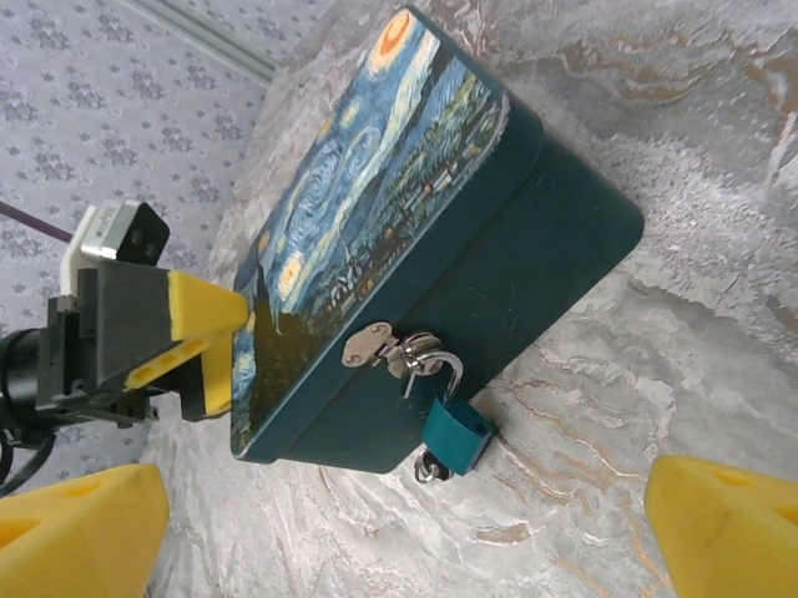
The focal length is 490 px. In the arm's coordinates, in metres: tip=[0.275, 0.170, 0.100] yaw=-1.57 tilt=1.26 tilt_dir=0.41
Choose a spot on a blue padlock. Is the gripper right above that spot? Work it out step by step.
Blue padlock: pixel (455, 434)
Going straight down, the gripper lands at: (641, 530)
Gap right in the image: about -0.052 m
Gap up in the image: about 0.039 m
Image right, in the arm's axes = (cos(yaw), sin(yaw)) = (cos(-1.57), sin(-1.57)) = (0.001, -1.000)
Image up, in the arm's axes = (-sin(yaw), cos(yaw)) = (1.000, 0.001)
Move = gap right * image right + gap up * image up = -0.052 * (0.001, -1.000) + 0.039 * (1.000, 0.001) = (0.039, 0.052) m
New position = tip + move = (0.275, 0.170) + (0.039, 0.052) = (0.314, 0.222) m
Length of the move = sqrt(0.039^2 + 0.052^2) = 0.065 m
Lined up (within 0.02 m)? 0.065 >= 0.02, so no
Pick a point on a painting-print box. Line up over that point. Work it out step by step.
Painting-print box: pixel (374, 224)
Going straight down, the gripper lands at: (641, 530)
Gap right in the image: about -0.023 m
Gap up in the image: about 0.090 m
Image right, in the arm's axes = (cos(yaw), sin(yaw)) = (cos(-1.57), sin(-1.57)) = (0.001, -1.000)
Image up, in the arm's axes = (-sin(yaw), cos(yaw)) = (1.000, 0.001)
Move = gap right * image right + gap up * image up = -0.023 * (0.001, -1.000) + 0.090 * (1.000, 0.001) = (0.090, 0.023) m
New position = tip + move = (0.275, 0.170) + (0.090, 0.023) = (0.365, 0.193) m
Length of the move = sqrt(0.090^2 + 0.023^2) = 0.093 m
Lined up to begin with (within 0.02 m)? 0.093 >= 0.02, so no
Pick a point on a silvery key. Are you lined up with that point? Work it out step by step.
Silvery key: pixel (432, 469)
Going straight down, the gripper lands at: (641, 530)
Gap right in the image: about -0.078 m
Gap up in the image: about 0.035 m
Image right, in the arm's axes = (cos(yaw), sin(yaw)) = (cos(-1.57), sin(-1.57)) = (0.001, -1.000)
Image up, in the arm's axes = (-sin(yaw), cos(yaw)) = (1.000, 0.001)
Move = gap right * image right + gap up * image up = -0.078 * (0.001, -1.000) + 0.035 * (1.000, 0.001) = (0.035, 0.078) m
New position = tip + move = (0.275, 0.170) + (0.035, 0.078) = (0.310, 0.248) m
Length of the move = sqrt(0.035^2 + 0.078^2) = 0.085 m
Lined up (within 0.02 m)? 0.085 >= 0.02, so no
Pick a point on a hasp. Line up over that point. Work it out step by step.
Hasp: pixel (370, 345)
Going straight down, the gripper lands at: (641, 530)
Gap right in the image: about -0.043 m
Gap up in the image: about 0.058 m
Image right, in the arm's axes = (cos(yaw), sin(yaw)) = (cos(-1.57), sin(-1.57)) = (0.001, -1.000)
Image up, in the arm's axes = (-sin(yaw), cos(yaw)) = (1.000, 0.001)
Move = gap right * image right + gap up * image up = -0.043 * (0.001, -1.000) + 0.058 * (1.000, 0.001) = (0.058, 0.043) m
New position = tip + move = (0.275, 0.170) + (0.058, 0.043) = (0.333, 0.213) m
Length of the move = sqrt(0.058^2 + 0.043^2) = 0.072 m
Lined up to begin with (within 0.02 m)? 0.072 >= 0.02, so no
